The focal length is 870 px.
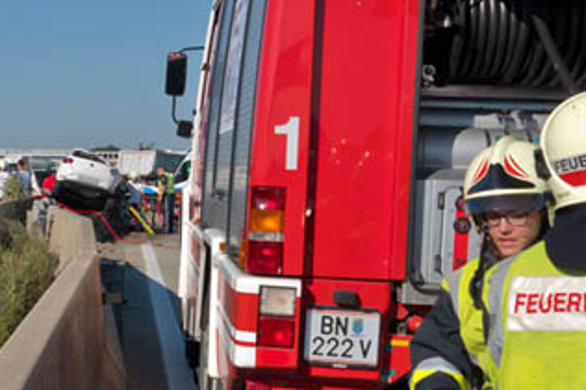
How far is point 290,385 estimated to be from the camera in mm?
4241

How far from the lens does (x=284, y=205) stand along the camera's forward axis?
13.3ft

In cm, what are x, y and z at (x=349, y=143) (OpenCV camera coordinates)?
(26, -24, 409)

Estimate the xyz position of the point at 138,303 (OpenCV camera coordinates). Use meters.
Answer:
(-2.25, 1.58, 12.65)

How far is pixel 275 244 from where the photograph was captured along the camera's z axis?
161 inches

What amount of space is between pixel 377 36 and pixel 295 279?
1.20 m

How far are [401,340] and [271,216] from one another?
2.80ft

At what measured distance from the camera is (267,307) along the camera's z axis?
409 cm

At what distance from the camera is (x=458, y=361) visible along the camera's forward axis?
255 cm

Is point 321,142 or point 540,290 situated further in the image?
point 321,142

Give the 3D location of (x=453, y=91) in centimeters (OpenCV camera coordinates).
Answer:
(90, -58, 493)

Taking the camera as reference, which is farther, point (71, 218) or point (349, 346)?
point (71, 218)

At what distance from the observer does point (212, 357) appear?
190 inches

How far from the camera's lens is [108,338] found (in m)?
7.44

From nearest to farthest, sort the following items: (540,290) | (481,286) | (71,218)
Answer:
1. (540,290)
2. (481,286)
3. (71,218)

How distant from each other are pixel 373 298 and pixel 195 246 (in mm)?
3221

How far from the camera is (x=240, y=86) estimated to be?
196 inches

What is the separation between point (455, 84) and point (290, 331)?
186 centimetres

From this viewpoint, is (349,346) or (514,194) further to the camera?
(349,346)

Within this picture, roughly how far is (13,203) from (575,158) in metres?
17.7

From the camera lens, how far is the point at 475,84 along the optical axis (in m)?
5.09

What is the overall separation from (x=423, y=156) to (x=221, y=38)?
9.14 feet

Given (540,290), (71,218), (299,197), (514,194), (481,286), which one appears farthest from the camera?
(71,218)
